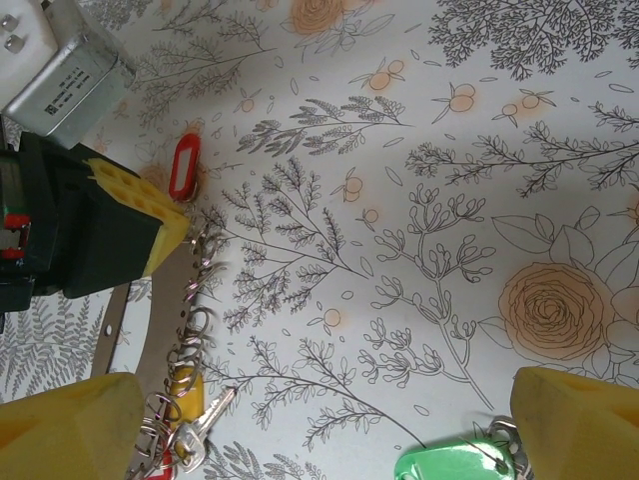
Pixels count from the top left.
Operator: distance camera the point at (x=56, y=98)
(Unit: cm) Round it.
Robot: Approximately 13 centimetres.
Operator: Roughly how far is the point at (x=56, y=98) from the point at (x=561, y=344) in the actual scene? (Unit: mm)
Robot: Approximately 208 millimetres.
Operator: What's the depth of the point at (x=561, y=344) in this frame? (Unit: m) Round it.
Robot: Approximately 0.15 metres.
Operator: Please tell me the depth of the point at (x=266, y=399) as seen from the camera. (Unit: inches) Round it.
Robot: Approximately 8 inches.
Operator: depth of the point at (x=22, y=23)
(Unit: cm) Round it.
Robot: Approximately 13 centimetres.
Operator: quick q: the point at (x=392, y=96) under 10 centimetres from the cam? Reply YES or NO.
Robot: NO.
